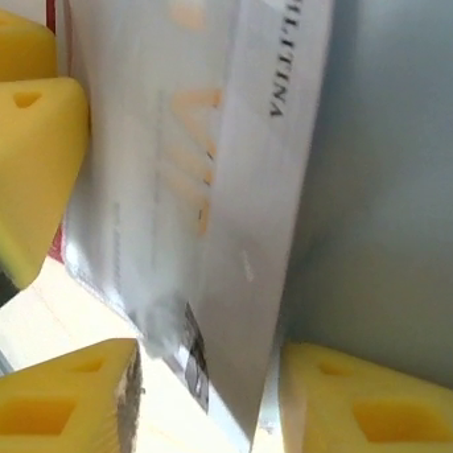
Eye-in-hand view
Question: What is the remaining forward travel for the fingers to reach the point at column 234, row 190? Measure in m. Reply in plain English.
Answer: Looks like 0.007 meters.

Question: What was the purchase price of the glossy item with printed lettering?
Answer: The photo does not show what the item cost, so I cannot tell.

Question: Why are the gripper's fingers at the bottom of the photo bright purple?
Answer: They are yellow, not purple.

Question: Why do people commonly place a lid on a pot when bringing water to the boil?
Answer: A lid traps heat and steam, so the water boils sooner.

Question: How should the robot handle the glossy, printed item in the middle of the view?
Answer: Grip it gently to avoid creasing it.

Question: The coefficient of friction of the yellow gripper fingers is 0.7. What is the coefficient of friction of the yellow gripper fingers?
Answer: The coefficient of friction of the yellow gripper fingers is 0.7.

